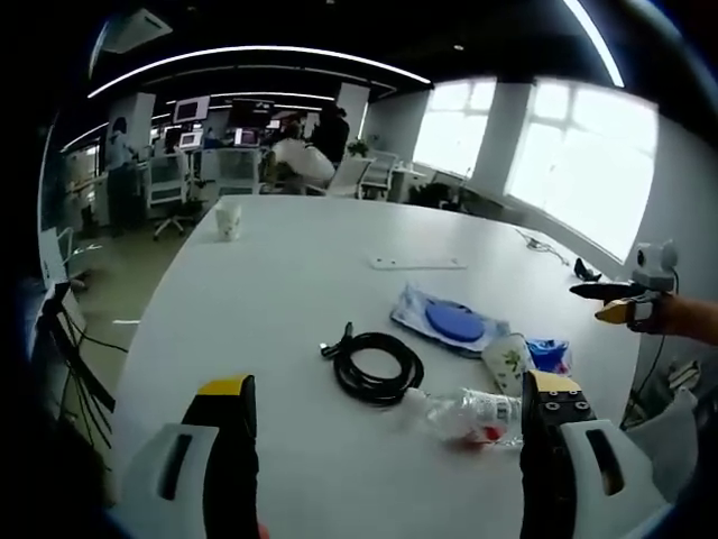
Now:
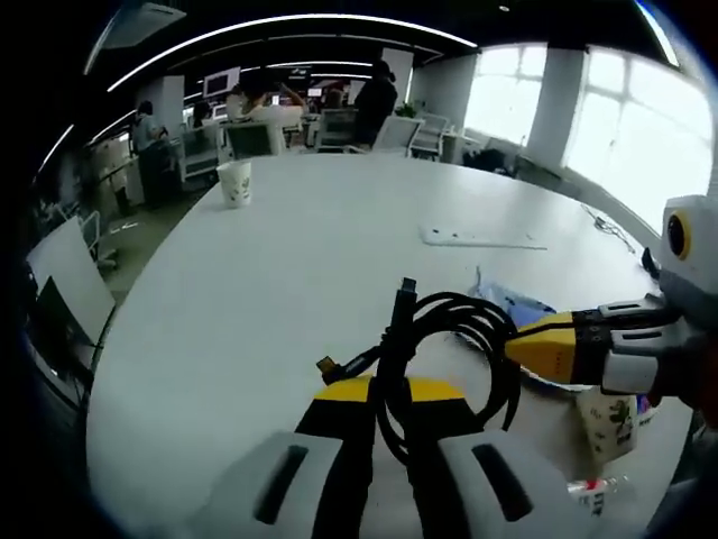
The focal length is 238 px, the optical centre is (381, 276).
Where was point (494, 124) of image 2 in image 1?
[441, 157]
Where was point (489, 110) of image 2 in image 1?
[438, 144]
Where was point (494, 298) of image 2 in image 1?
[417, 300]
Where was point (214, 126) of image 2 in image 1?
[182, 154]
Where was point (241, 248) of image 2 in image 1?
[243, 272]
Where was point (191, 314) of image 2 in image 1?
[215, 314]
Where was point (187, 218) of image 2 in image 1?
[187, 246]
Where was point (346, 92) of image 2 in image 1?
[302, 124]
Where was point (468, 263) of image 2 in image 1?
[402, 280]
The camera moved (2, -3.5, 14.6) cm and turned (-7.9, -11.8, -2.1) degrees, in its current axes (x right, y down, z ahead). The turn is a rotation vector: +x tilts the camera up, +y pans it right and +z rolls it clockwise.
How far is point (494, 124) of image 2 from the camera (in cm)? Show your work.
Same point in image 1: (441, 157)
Lens distortion: too large to triangulate
Depth ≈ 283.5 cm
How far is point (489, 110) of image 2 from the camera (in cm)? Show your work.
Same point in image 1: (438, 144)
Lens distortion: too large to triangulate
Depth ≈ 282.6 cm
